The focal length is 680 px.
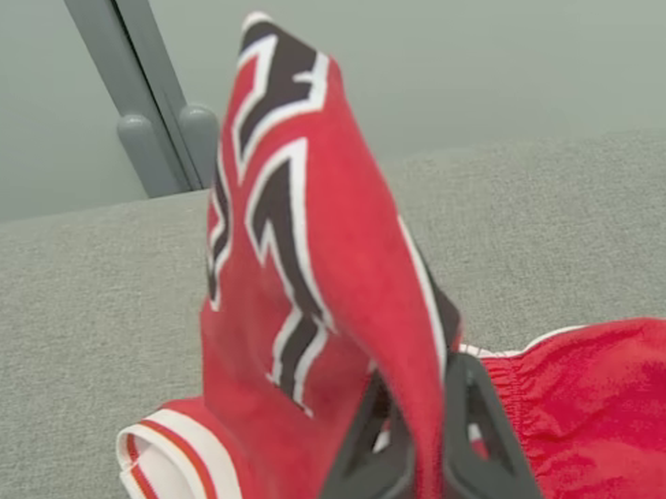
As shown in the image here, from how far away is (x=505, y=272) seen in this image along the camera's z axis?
0.357 meters

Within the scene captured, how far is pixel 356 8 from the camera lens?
27.30 inches

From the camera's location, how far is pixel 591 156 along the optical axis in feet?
1.451

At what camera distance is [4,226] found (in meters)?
0.465

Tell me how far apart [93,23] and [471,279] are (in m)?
0.514

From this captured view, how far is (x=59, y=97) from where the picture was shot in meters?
0.749

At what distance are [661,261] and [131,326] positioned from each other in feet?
0.942

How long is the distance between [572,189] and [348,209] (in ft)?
1.121

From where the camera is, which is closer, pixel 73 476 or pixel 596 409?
pixel 596 409

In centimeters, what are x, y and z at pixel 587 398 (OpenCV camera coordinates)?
(10.1, 5.9, 25.5)

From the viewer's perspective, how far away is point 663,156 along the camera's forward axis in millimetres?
438

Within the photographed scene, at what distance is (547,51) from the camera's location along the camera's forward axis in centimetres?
72.7

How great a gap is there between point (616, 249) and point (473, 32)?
1.359 ft

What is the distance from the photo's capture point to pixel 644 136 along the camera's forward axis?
461 mm

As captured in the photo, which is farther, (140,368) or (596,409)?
(140,368)

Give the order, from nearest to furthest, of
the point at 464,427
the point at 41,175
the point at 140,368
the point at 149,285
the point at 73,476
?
the point at 464,427, the point at 73,476, the point at 140,368, the point at 149,285, the point at 41,175

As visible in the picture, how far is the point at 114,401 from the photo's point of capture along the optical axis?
328mm

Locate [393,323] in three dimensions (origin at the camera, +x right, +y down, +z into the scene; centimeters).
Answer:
(0.9, 1.1, 9.5)

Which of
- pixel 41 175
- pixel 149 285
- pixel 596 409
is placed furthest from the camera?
pixel 41 175

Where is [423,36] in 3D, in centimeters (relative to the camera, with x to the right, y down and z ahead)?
(9.4, -21.9, 71.4)

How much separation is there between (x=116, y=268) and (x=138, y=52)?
0.388 meters

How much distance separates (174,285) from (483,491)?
1.084 feet

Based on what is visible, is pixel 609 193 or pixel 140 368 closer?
pixel 140 368
